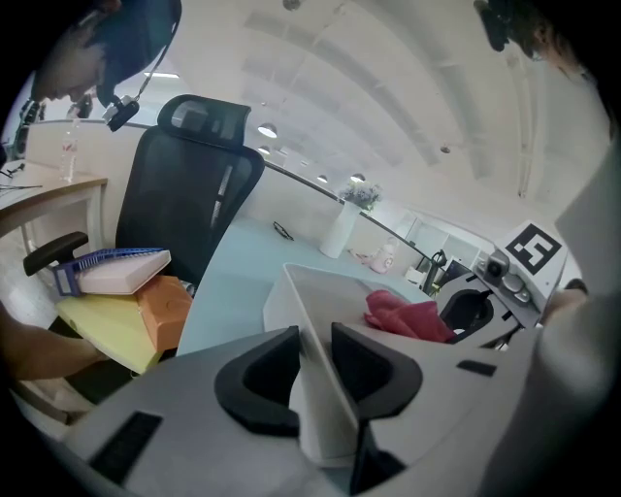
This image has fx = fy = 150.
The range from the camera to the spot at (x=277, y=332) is 0.09 m.
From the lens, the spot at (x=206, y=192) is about 0.39 m away.
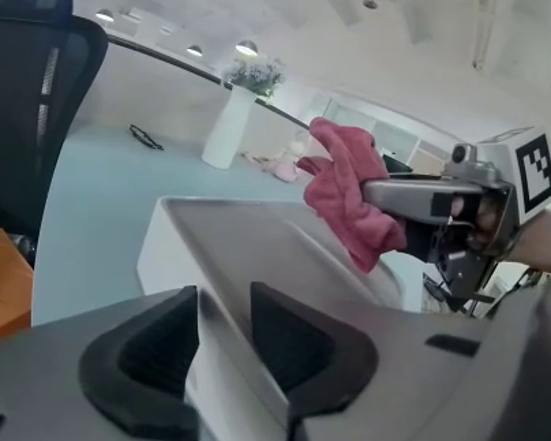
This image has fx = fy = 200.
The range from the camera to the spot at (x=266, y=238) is 0.17 m.
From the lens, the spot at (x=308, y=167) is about 0.22 m away.
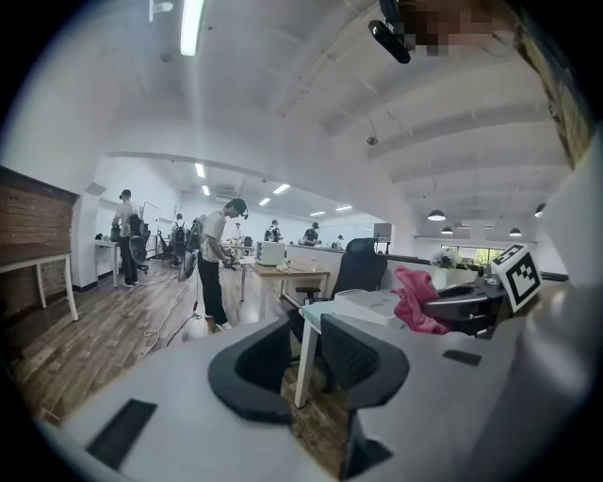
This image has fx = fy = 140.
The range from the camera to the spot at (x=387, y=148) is 2.80 m.
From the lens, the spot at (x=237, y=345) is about 0.06 m away.
